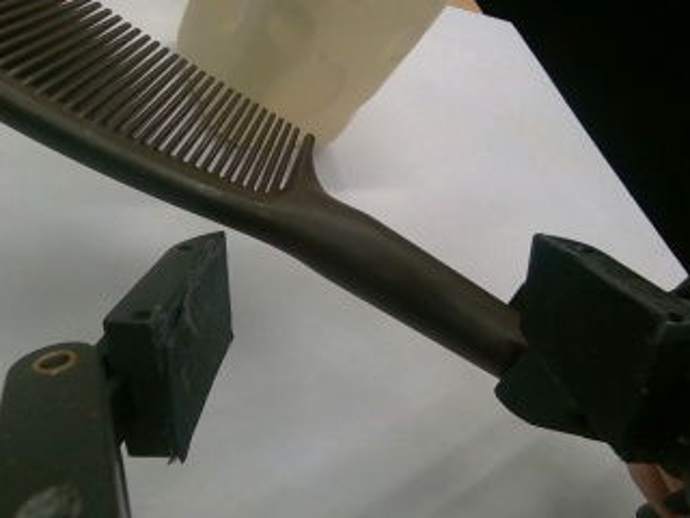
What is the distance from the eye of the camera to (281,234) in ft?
0.301

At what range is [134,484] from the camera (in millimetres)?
147

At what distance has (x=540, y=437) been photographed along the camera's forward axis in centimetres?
26.2

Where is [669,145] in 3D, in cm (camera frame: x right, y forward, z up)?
(70.8, 103.8, 24.7)

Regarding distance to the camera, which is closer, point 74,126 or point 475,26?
point 74,126

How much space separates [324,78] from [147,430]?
170 millimetres

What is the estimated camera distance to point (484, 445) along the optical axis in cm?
23.7

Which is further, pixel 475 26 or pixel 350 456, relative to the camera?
pixel 475 26

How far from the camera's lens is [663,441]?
74mm

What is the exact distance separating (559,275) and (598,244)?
1.197 feet

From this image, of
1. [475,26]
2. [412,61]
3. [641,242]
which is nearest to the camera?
[412,61]

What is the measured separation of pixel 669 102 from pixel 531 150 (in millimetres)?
838

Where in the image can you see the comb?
[197, 162]

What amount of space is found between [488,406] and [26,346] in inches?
8.38

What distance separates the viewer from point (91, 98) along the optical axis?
8.7cm

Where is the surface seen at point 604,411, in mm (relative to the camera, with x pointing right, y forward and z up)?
(43, 78, -25)

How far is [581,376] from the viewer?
84mm

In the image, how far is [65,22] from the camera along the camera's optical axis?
0.092 metres
